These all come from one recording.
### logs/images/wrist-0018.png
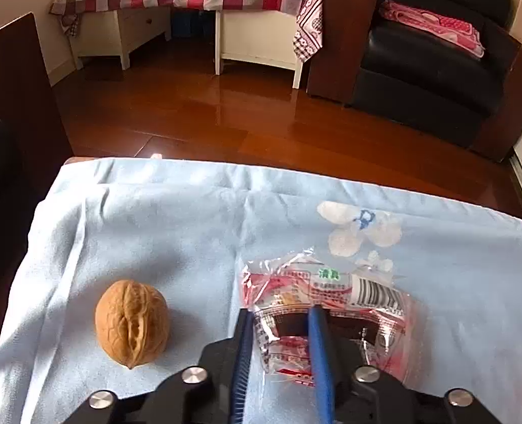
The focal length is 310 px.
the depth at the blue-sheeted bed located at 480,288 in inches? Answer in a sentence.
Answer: I'd estimate 5.9 inches.
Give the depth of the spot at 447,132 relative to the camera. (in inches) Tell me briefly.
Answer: Around 41.6 inches.
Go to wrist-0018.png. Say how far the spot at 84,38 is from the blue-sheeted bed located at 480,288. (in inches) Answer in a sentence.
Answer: It's about 71.4 inches.
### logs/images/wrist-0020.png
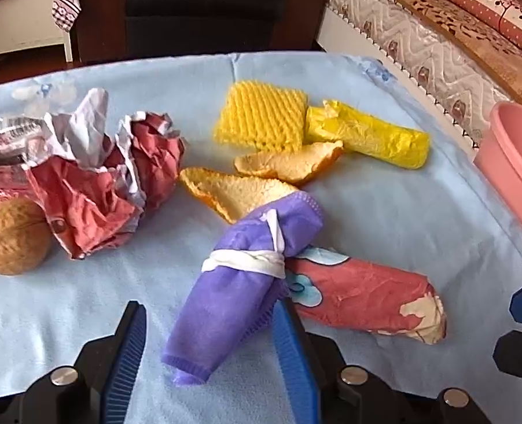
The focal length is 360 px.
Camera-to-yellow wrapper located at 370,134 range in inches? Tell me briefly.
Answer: About 9.0 inches from the camera.
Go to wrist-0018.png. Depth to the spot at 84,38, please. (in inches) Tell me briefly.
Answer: About 49.1 inches.
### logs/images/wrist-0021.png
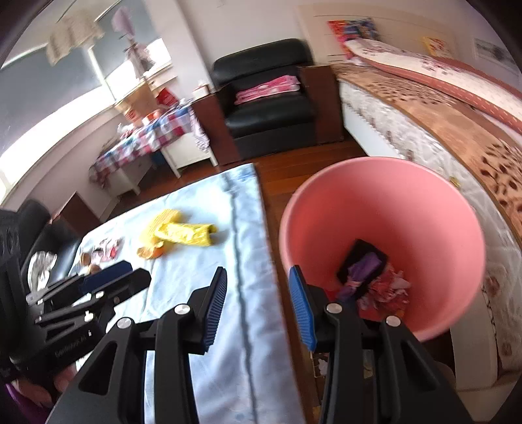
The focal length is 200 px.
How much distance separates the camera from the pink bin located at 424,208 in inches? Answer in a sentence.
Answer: It's about 8.2 inches away.
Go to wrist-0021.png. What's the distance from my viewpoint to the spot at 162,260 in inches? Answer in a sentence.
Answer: The camera is 10.7 inches from the spot at 162,260.
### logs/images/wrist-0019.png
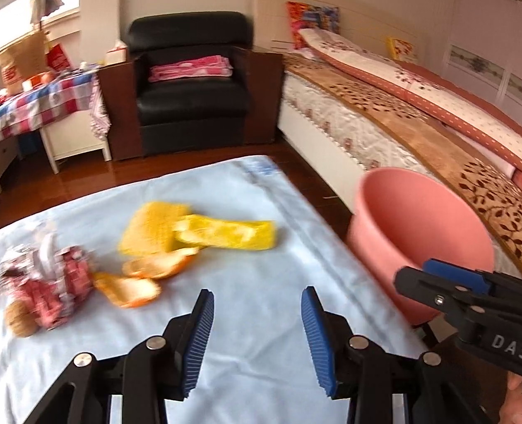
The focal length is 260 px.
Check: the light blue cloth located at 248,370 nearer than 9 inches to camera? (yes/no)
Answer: yes
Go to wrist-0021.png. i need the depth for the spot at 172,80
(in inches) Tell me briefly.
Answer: Roughly 59.1 inches.
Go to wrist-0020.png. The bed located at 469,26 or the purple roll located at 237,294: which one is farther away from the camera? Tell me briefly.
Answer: Farther: the bed
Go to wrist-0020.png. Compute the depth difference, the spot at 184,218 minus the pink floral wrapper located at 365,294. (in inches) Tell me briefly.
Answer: 1.3 inches farther.
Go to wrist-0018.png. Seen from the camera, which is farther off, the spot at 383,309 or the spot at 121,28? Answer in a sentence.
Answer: The more distant is the spot at 121,28.
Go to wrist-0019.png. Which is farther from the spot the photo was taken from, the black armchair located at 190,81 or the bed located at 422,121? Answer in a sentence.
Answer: That would be the black armchair.
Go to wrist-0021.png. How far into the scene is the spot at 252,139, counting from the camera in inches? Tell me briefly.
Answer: About 49.0 inches from the camera.
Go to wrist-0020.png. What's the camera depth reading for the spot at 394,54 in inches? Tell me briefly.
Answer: Close to 36.6 inches.
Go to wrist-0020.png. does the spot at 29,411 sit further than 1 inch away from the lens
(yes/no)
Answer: yes
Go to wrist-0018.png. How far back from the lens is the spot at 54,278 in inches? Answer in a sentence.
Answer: That's 5.1 inches.
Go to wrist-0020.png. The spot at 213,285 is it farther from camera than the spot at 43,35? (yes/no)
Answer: no
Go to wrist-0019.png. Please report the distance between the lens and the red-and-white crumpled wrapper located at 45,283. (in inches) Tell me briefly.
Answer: Close to 6.4 inches.
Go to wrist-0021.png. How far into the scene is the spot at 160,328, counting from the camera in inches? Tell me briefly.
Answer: Approximately 2.5 inches.
